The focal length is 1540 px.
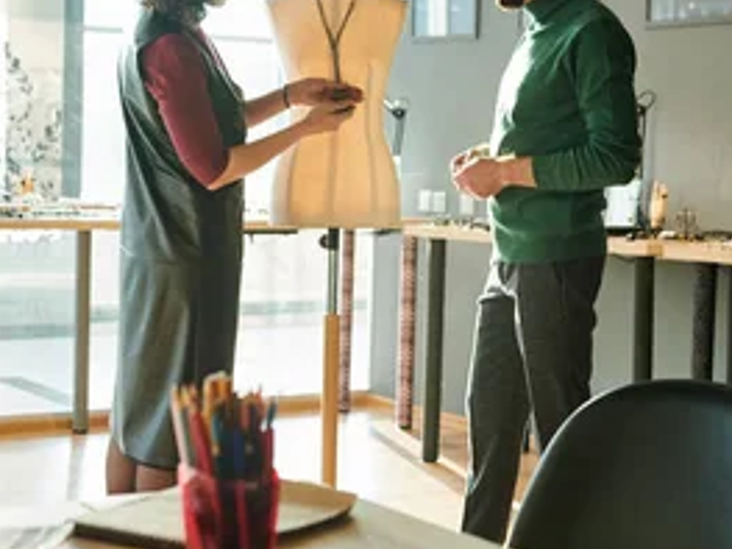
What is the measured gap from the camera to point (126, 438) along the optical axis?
3011 mm

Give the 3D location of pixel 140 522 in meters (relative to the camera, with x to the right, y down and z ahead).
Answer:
(-0.23, 0.25, 1.53)

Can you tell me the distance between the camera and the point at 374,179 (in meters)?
3.66

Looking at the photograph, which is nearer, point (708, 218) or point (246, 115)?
point (246, 115)

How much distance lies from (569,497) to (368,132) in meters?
1.92

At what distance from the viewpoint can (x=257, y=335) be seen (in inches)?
315

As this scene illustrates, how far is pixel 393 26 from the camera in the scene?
364 centimetres

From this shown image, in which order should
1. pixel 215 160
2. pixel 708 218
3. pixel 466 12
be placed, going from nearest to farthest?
1. pixel 215 160
2. pixel 708 218
3. pixel 466 12

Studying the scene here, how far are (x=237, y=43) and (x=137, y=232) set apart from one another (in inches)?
218

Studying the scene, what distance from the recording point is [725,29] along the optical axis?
529 centimetres

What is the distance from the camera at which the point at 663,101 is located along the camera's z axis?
553 cm

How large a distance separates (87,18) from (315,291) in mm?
1932

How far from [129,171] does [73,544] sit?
159cm

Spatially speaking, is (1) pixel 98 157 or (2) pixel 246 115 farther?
(1) pixel 98 157

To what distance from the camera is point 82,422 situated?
603 cm

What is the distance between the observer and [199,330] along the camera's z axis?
299 centimetres

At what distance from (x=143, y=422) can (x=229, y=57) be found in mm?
5551

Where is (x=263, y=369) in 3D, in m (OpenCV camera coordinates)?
(-0.51, 0.46, 7.57)

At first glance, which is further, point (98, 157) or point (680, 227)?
point (98, 157)

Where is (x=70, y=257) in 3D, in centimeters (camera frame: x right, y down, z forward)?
(-133, -7, 690)

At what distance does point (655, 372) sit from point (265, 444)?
4.39 meters

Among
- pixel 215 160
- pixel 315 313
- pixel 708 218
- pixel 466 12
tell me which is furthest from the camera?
pixel 315 313

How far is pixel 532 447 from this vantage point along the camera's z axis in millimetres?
6015
